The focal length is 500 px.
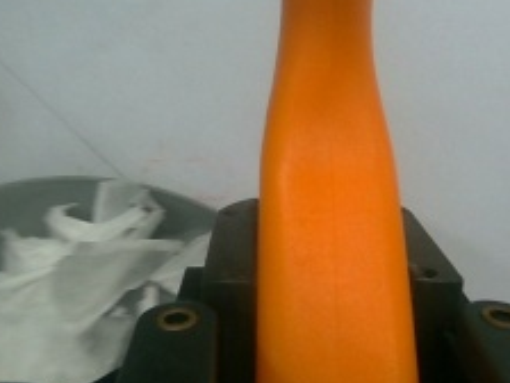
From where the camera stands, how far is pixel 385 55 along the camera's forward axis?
0.251m

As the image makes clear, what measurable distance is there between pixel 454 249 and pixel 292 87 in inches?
4.86

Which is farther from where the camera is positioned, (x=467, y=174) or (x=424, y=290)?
(x=467, y=174)

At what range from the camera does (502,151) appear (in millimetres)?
207

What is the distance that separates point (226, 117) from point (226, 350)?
0.176 m

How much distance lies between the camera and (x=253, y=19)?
11.18 inches

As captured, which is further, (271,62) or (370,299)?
(271,62)

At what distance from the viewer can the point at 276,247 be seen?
3.08 inches

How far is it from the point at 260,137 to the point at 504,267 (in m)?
0.116

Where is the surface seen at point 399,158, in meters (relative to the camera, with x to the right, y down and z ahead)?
(0.063, -0.014, 0.214)

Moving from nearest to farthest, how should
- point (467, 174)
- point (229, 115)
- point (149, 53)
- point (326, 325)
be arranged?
point (326, 325) → point (467, 174) → point (229, 115) → point (149, 53)

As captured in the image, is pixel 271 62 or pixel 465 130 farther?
pixel 271 62

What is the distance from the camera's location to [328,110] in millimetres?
89

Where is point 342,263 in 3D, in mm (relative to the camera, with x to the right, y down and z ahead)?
(14, 11, 75)

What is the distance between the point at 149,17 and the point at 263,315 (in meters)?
0.265

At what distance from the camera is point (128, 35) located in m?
0.294

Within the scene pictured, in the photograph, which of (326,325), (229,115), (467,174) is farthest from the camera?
(229,115)

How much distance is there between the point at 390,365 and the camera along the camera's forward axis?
6.8 centimetres

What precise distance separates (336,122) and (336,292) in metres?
0.031

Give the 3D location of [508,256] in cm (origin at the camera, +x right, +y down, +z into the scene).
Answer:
(9.5, 2.4, 18.1)

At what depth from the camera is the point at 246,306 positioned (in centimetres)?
7.8

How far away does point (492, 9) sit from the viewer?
0.259 m
